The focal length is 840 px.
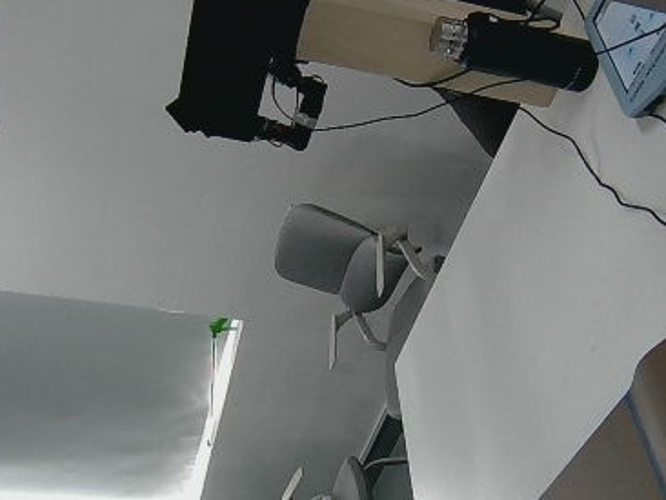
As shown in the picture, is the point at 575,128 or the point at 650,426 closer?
the point at 650,426

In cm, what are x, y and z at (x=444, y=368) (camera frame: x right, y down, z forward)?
(20.5, 21.7, 153.5)

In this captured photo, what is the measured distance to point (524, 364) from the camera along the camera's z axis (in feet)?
4.033

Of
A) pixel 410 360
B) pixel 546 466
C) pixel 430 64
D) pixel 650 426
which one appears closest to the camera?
pixel 650 426

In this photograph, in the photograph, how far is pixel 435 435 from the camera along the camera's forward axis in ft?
4.999

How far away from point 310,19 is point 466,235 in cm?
52.8

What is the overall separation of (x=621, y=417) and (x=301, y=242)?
6.445ft

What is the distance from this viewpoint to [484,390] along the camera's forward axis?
1347mm

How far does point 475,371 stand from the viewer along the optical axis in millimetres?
1398

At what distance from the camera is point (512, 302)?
4.271 feet

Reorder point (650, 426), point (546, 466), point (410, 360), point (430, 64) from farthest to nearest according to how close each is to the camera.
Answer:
1. point (410, 360)
2. point (430, 64)
3. point (546, 466)
4. point (650, 426)

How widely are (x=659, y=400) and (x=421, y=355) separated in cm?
93.1

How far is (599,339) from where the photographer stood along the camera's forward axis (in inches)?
41.39

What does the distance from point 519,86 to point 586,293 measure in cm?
33.2

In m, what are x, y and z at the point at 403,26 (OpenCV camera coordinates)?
(0.097, -0.309, 1.190)

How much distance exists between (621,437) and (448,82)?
0.631 metres

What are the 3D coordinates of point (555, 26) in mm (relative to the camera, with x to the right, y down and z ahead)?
(301, -301, 1162)

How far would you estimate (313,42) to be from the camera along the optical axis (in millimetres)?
1198

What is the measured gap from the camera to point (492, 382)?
132.9cm

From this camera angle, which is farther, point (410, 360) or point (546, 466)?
point (410, 360)

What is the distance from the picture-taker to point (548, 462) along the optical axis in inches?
44.13

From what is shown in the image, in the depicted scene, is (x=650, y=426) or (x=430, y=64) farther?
(x=430, y=64)

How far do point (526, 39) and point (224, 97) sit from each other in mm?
432
